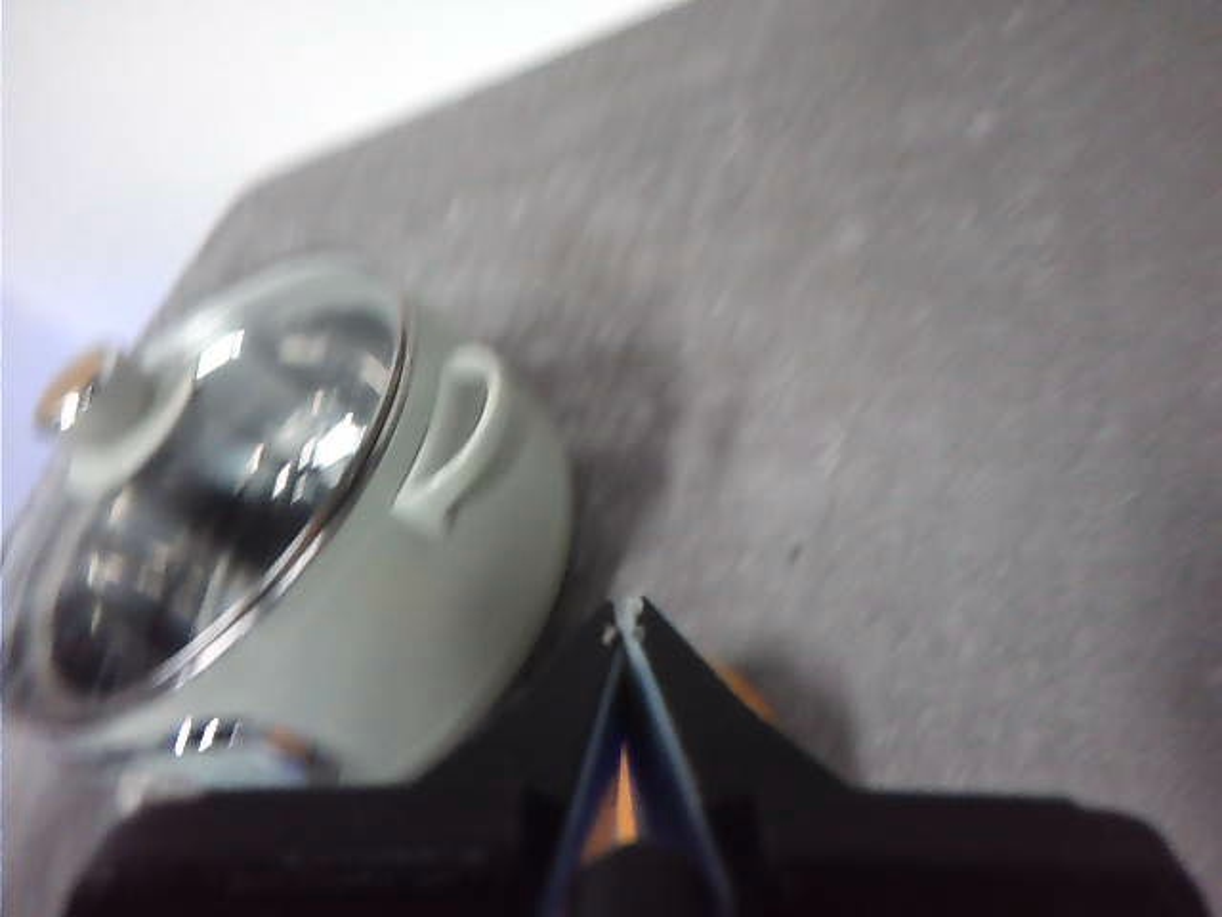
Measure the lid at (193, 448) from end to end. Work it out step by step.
Real size ≈ 22.3 cm
Edge pixels: (27, 710), (312, 262)
Size in the image = √((312 − 27)² + (710 − 262)²) = 531 px
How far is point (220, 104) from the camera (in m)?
0.933
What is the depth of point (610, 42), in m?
0.720
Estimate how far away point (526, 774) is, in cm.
8.1
